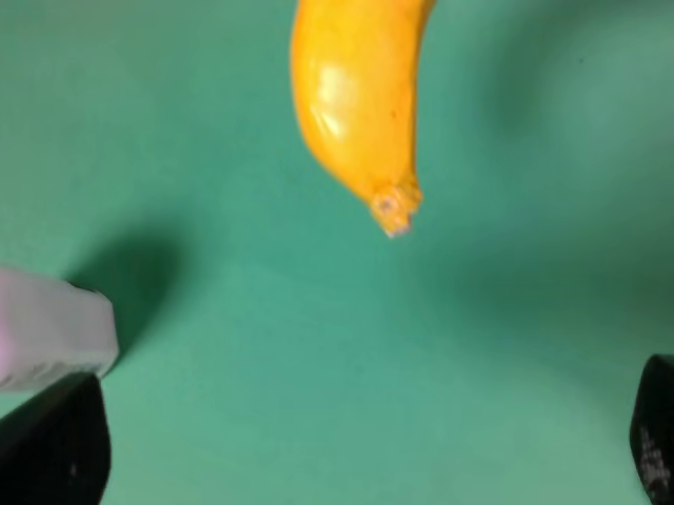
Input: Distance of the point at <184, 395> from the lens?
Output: Roughly 0.346 metres
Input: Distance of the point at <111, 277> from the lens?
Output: Roughly 0.359 metres
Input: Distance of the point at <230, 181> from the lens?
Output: Roughly 0.366 metres
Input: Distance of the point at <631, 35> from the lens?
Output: Roughly 0.374 metres
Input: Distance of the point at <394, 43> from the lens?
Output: Roughly 0.145 metres
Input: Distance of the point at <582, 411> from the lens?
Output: Roughly 0.339 metres
